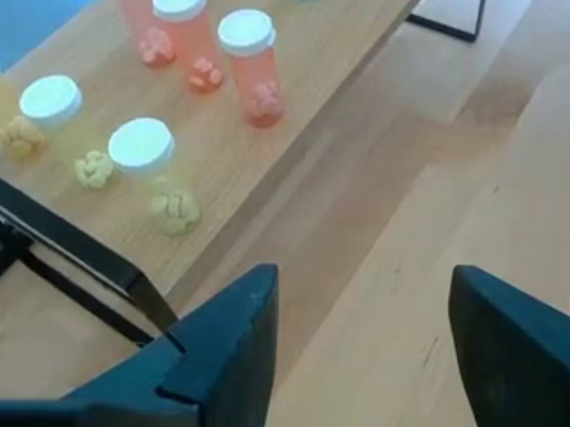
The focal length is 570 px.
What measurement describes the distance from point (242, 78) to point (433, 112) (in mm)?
264

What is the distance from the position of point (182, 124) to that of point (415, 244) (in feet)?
0.67

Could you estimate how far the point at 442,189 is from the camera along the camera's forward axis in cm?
46.0

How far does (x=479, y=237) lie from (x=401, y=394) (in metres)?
0.14

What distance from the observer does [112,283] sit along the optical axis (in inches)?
10.04

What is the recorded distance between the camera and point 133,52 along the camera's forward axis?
1.238 ft

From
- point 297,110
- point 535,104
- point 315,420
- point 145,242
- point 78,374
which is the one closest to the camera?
point 145,242

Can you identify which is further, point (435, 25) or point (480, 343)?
point (435, 25)

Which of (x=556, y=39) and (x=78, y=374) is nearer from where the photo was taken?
(x=78, y=374)

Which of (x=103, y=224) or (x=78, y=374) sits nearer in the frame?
(x=103, y=224)

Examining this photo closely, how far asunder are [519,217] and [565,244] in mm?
38

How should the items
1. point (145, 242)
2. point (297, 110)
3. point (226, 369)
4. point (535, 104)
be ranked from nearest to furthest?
point (226, 369) → point (145, 242) → point (297, 110) → point (535, 104)

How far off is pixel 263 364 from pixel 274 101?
0.24 meters

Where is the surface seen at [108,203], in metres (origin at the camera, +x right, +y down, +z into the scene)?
(-0.093, -0.005, 0.306)

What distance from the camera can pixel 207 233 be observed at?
288 mm

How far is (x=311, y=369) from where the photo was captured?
389mm

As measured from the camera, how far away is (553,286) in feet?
1.31

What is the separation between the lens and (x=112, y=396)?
0.202 ft

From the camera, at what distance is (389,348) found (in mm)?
391

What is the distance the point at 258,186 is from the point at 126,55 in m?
0.15

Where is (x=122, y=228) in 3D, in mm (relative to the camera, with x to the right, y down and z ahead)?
(-83, 8, 297)

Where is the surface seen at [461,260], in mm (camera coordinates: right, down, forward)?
(132, 35, 422)

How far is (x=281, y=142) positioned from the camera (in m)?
0.32
